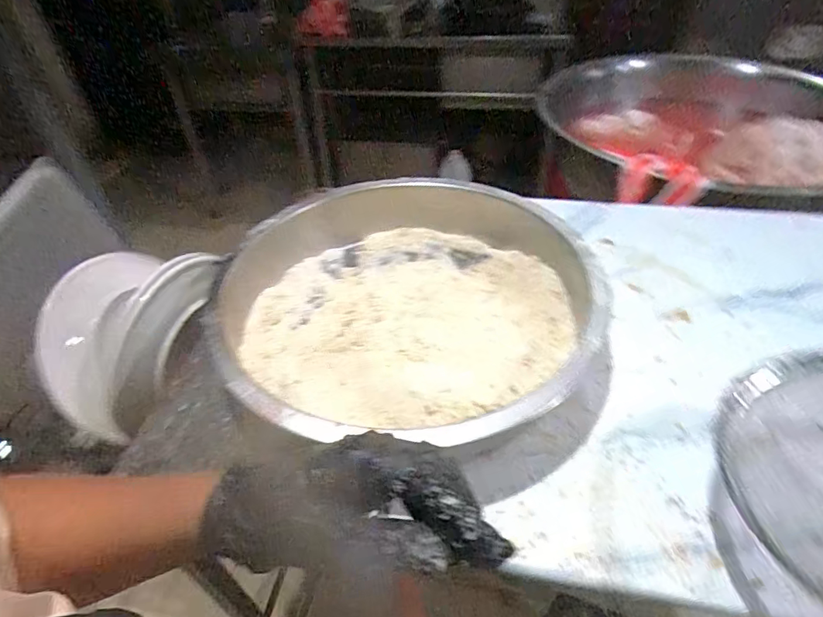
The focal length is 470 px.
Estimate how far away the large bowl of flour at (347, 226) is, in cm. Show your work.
Opposite edges: (207, 314), (610, 311)
True span ≈ 42.5 cm
Apparent span = √((610 − 207)² + (314 − 311)²) = 403 px
Depth = focal length × true span ÷ apparent span = 470 × 42.5 ÷ 403 = 49.6 cm
